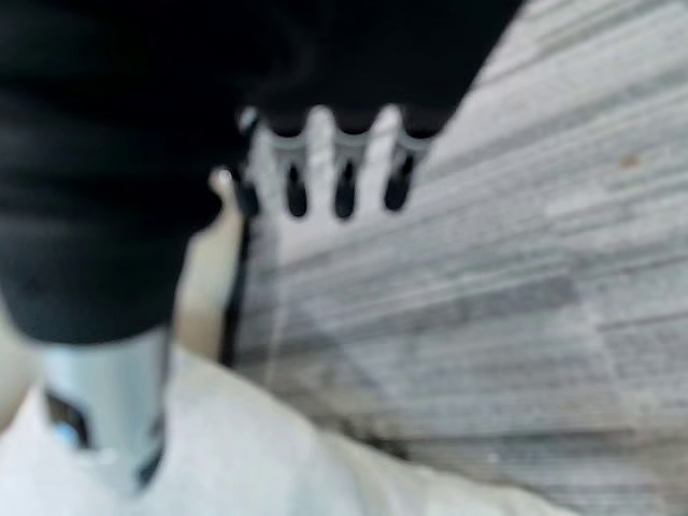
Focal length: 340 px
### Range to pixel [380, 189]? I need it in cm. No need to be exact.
46 centimeters

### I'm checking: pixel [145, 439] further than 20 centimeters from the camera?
Nope

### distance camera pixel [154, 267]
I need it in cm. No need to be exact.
7 centimeters

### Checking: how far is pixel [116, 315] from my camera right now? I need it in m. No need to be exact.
0.07 meters

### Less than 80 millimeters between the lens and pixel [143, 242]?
Yep

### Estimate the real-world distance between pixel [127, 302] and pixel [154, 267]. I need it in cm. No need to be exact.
1 centimeter

